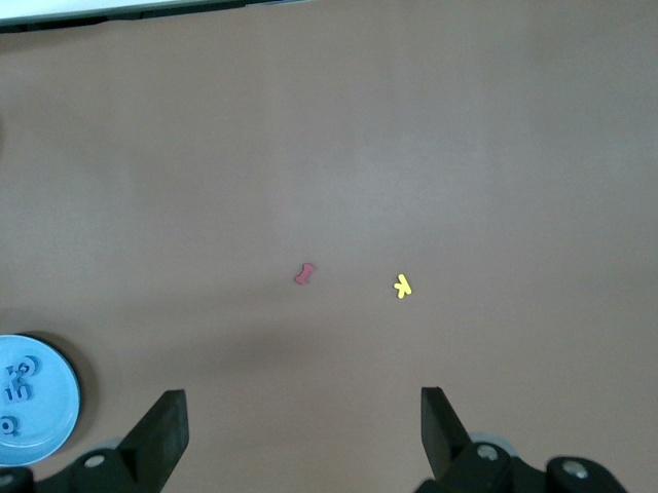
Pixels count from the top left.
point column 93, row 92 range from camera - 23.3 in
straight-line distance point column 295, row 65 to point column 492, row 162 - 13.2 in
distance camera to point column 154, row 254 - 23.8 in
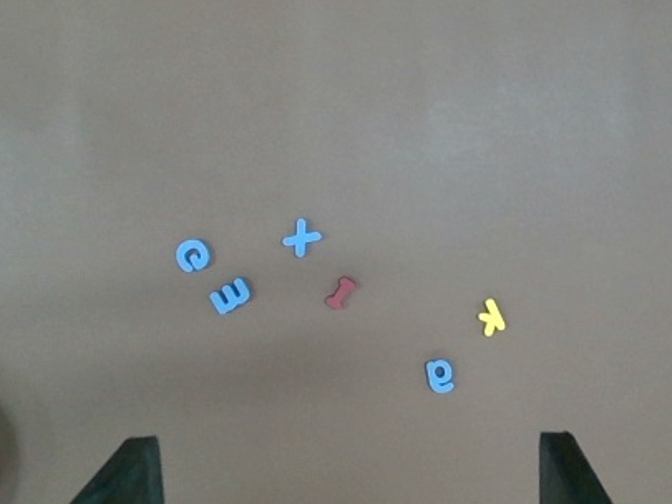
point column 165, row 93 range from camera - 25.3 in
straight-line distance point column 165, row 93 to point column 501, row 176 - 13.5 in
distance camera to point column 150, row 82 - 25.3 in
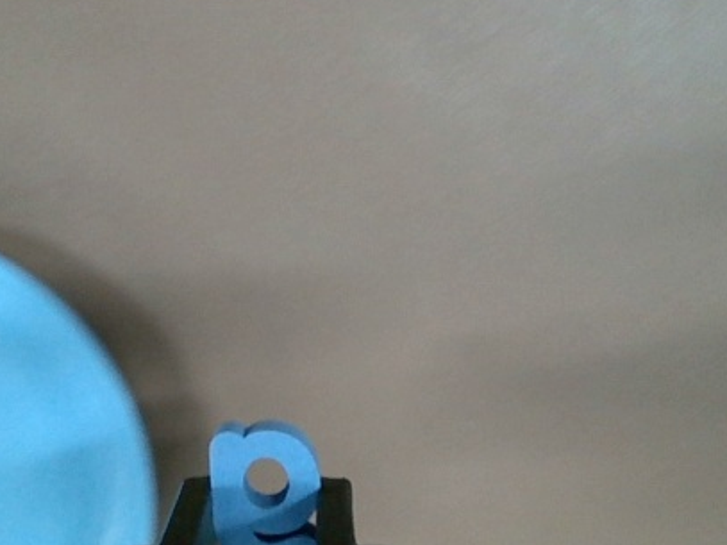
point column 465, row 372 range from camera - 10.3 in
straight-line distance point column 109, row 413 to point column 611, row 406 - 7.2 in
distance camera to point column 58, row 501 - 9.8 in
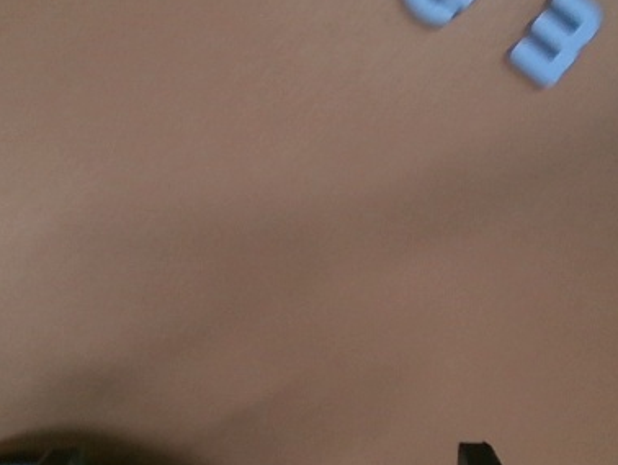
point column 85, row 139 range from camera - 11.0 in
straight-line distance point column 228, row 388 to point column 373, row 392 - 2.7 in
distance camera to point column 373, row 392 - 11.9 in
